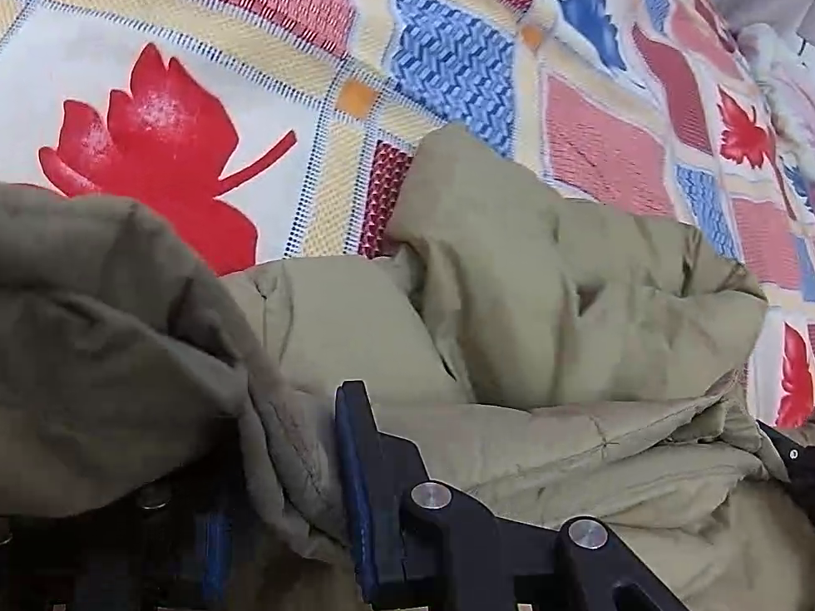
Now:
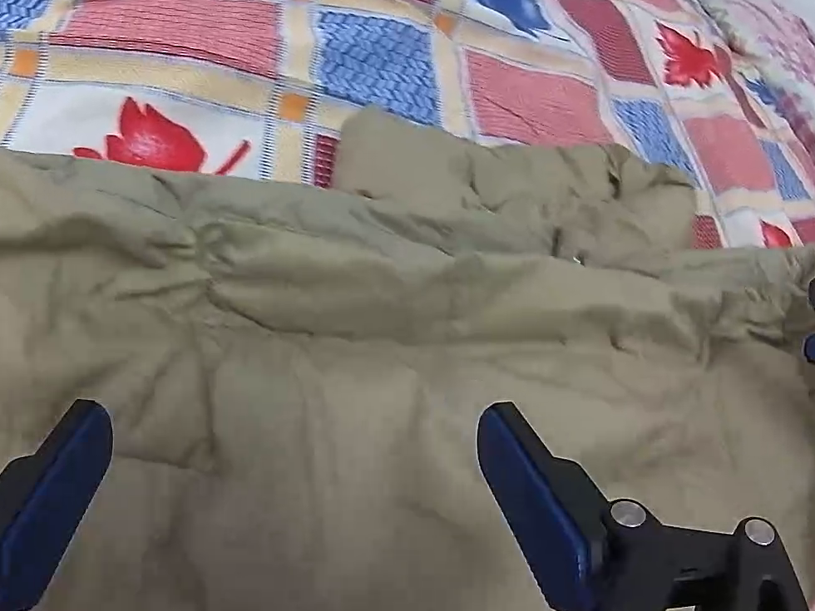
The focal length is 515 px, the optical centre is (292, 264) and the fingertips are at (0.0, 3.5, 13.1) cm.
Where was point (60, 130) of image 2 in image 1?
[52, 69]
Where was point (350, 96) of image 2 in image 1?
[424, 100]
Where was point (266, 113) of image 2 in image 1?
[322, 100]
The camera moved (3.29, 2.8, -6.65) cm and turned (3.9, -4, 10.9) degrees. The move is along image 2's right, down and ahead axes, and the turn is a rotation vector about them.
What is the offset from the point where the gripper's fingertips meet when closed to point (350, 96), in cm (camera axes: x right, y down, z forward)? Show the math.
In image 1: (424, 100)
Lens distortion: small
Corrected for the turn = (424, 100) rotated by (-3.9, 4, -10.9) degrees = (429, 110)
Shift in x = 429 - 350 = 79 px
Pixels from centre = 429 - 292 = 137 px
Depth = (focal length × move right - pixels from centre × move ahead) / shift = (515 × 3.29 - 137 × (-6.65)) / 79 = (1694.35 - (-911.05)) / 79 = 2605.4 / 79 = 33.0 cm
Right of the camera ≈ 3.9 cm
Down from the camera ≈ -11.3 cm
Offset = (right, down, depth) - fingertips = (3.9, -11.3, 33.0) - (0.0, 3.5, 13.1) = (3.9, -14.8, 19.9) cm
Between the fingers? no
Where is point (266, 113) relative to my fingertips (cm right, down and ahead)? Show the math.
In image 1: (322, 100)
Lens distortion: small
Corrected for the turn = (322, 100) rotated by (-3.9, 4, -10.9) degrees = (329, 131)
Shift in x = 329 - 266 = 63 px
Pixels from centre = 329 - 292 = 37 px
Depth = (focal length × move right - pixels from centre × move ahead) / shift = (515 × 3.29 - 37 × (-6.65)) / 63 = (1694.35 - (-246.05)) / 63 = 1940.4 / 63 = 30.8 cm
Right of the camera ≈ -1.6 cm
Down from the camera ≈ -9.4 cm
Offset = (right, down, depth) - fingertips = (-1.6, -9.4, 30.8) - (0.0, 3.5, 13.1) = (-1.6, -12.9, 17.7) cm
Between the fingers? no
